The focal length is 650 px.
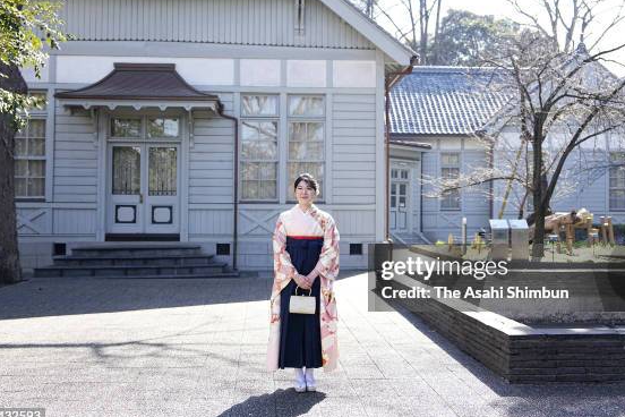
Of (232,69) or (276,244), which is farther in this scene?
(232,69)

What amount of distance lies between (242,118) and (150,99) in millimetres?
2324

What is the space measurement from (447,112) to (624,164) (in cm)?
993

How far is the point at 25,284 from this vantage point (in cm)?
1245

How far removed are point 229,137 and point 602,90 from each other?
809 cm

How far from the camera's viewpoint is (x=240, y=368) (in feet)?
20.5

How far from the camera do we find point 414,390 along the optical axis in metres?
5.57

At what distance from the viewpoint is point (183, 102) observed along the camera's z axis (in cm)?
1398

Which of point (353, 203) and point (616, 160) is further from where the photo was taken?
point (616, 160)

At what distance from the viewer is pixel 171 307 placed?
1003 cm

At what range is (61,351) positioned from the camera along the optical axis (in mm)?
6851

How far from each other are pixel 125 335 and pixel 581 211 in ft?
46.7

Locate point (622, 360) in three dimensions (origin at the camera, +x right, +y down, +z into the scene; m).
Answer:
(2.73, 1.34, 5.78)

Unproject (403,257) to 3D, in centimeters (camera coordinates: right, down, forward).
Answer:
(203, 110, 1447)

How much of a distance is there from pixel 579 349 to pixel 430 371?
1.34 metres

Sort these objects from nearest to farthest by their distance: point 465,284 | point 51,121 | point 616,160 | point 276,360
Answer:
point 276,360 < point 465,284 < point 51,121 < point 616,160

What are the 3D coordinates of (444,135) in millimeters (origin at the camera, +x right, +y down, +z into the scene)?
(4662, -2583, 22958)

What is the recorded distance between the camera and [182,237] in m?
15.1

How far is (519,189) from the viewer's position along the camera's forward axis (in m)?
22.6

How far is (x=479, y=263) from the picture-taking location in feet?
38.6

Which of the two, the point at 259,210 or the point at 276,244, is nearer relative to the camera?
the point at 276,244

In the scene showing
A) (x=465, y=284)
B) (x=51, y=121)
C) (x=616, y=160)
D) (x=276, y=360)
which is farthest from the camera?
(x=616, y=160)

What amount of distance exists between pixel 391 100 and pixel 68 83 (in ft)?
43.3
